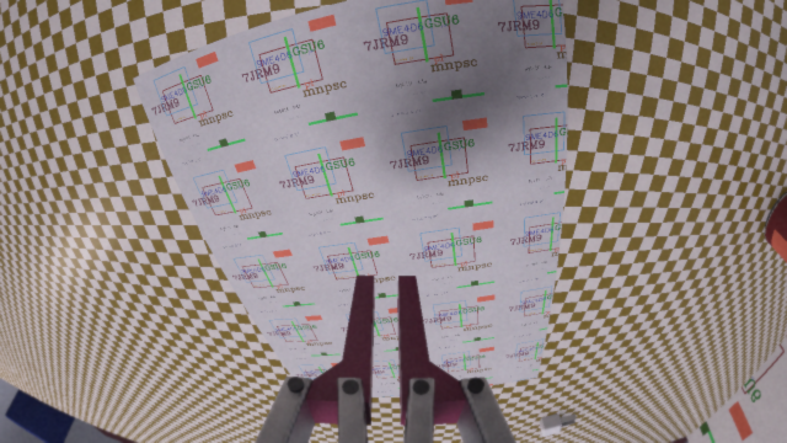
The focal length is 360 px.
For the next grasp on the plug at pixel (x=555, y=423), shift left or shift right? The side of the gripper that the plug at pixel (x=555, y=423) is on is the right.
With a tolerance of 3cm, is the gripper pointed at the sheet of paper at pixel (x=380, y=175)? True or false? true
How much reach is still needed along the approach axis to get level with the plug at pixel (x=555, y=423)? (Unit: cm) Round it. The approach depth from the fingertips to the plug at pixel (x=555, y=423) is about 4cm.
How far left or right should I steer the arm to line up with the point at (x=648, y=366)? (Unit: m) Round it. The left/right displacement of the point at (x=648, y=366) relative to the tool tip is 0.26m right.
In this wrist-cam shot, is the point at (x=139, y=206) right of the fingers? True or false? false
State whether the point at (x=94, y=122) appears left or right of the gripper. Relative to the gripper, the point at (x=94, y=122) is on the left.
